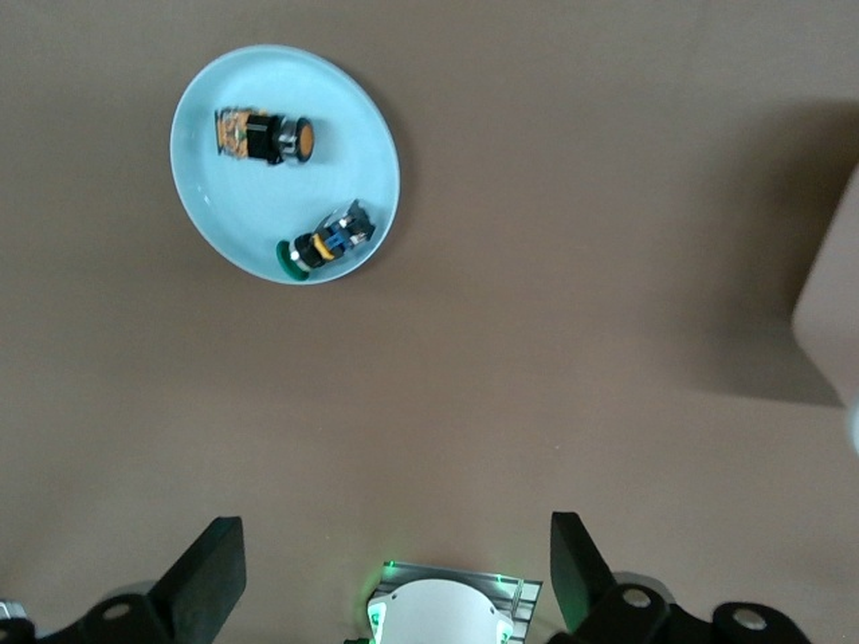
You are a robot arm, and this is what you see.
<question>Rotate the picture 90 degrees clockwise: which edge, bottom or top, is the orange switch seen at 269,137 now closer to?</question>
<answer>Top.</answer>
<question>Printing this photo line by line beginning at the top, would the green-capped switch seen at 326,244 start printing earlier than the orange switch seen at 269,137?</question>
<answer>No.</answer>
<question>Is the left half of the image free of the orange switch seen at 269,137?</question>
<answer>No.</answer>
